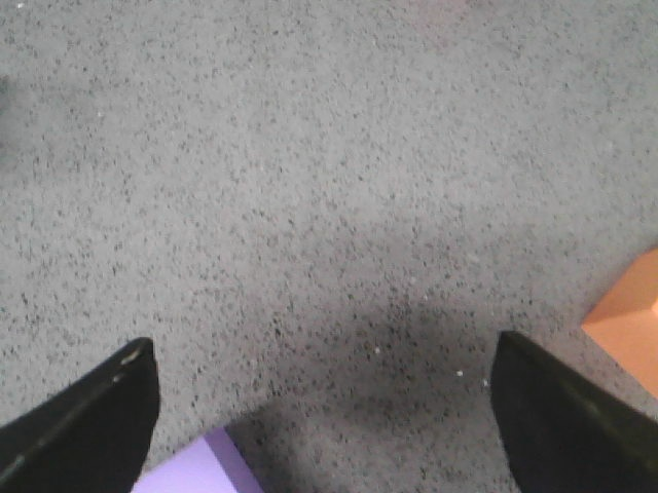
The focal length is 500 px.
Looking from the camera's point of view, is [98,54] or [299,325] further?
[98,54]

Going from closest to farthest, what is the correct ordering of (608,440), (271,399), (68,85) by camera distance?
1. (608,440)
2. (271,399)
3. (68,85)

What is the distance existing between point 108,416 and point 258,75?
26.1 centimetres

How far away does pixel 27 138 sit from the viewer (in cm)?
29.3

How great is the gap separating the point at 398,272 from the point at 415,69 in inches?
5.30

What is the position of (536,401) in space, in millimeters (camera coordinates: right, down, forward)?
(40, 32, 97)

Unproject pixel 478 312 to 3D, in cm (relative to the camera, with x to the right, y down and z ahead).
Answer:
(8.4, 4.3, 28.0)

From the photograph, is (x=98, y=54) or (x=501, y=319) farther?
(x=98, y=54)

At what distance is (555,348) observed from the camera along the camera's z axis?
0.908 feet

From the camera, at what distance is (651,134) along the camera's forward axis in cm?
32.1

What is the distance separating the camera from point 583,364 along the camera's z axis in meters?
0.275

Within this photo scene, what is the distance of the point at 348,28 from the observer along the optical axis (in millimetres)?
330

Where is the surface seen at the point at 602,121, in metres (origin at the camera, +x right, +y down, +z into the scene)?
(0.175, -0.071, 0.322)

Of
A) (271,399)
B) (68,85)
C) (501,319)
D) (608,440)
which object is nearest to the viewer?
(608,440)

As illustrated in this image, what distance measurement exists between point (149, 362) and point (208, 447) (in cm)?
10.4

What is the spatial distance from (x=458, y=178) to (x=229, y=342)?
162 millimetres

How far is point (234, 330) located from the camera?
0.881 feet

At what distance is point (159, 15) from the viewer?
324 millimetres

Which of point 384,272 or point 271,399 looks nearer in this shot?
point 271,399

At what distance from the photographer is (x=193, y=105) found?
307mm

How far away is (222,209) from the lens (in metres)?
0.288

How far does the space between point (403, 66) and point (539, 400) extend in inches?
10.55

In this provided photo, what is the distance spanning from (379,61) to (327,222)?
0.376 feet
